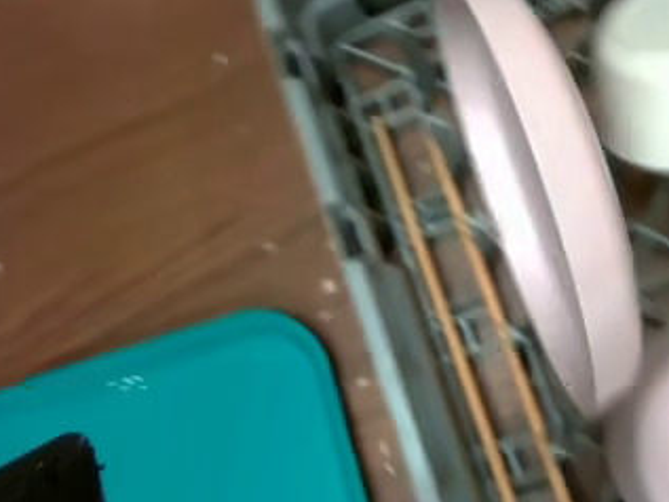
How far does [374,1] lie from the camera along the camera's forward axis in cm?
39.9

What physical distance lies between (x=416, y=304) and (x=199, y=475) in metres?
0.18

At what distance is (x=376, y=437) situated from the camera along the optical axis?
40.2 centimetres

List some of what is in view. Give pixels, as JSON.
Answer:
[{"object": "plate", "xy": [547, 205]}]

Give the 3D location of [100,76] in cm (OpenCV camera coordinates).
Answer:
(-16.3, -12.3, 50.3)

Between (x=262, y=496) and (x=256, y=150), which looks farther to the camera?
(x=256, y=150)

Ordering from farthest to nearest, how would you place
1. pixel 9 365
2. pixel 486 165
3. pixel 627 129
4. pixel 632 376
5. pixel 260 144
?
pixel 9 365 → pixel 260 144 → pixel 486 165 → pixel 627 129 → pixel 632 376

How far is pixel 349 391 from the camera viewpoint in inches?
16.17

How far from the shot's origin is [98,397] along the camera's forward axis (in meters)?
0.47

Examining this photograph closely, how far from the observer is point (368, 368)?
0.41 metres

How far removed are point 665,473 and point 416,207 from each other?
0.19 meters

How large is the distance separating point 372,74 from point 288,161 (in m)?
0.08

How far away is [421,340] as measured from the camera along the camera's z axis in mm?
352

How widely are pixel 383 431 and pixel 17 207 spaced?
305 mm

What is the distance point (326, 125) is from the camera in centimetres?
34.4

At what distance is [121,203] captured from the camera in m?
0.48

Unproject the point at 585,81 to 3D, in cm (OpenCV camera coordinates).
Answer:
(14.6, -9.9, 37.9)

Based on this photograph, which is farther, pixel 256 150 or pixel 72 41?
pixel 72 41
